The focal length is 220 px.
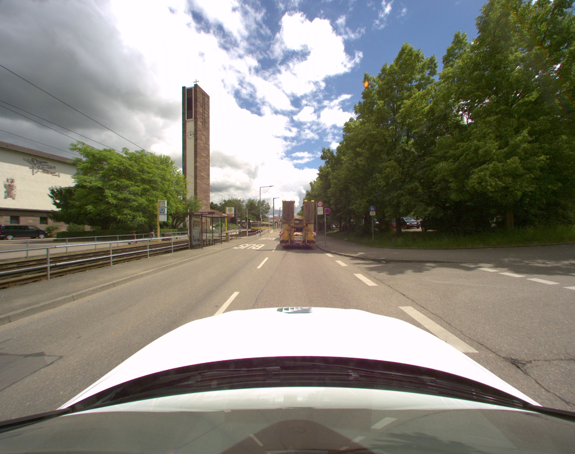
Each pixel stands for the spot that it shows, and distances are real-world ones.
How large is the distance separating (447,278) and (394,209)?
816 cm

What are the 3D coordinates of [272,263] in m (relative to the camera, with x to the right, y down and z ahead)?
(-0.81, 1.62, 9.24)

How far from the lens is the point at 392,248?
1313 cm

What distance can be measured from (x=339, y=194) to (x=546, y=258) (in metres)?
13.2

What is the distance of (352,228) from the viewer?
3257cm

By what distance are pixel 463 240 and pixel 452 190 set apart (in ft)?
9.01

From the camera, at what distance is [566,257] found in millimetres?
6915

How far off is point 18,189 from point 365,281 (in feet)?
183

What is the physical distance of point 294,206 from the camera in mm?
14335

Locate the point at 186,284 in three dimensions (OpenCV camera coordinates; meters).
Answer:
(-2.87, 1.57, 5.87)

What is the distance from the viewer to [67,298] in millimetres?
4371

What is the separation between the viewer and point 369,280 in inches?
242

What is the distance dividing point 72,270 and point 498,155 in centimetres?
1724

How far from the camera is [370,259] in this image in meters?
10.2

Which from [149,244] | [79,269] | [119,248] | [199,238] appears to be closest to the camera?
[79,269]

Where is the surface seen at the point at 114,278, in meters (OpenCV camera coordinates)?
(-4.93, 1.45, 5.99)

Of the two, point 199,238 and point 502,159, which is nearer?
point 502,159

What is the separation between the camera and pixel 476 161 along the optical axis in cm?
1017

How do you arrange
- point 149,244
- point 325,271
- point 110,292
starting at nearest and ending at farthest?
point 110,292
point 325,271
point 149,244

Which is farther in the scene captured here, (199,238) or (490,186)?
(199,238)

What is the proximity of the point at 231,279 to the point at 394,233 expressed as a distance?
16758mm

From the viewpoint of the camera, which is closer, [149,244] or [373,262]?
[373,262]

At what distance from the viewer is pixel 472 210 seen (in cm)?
1303
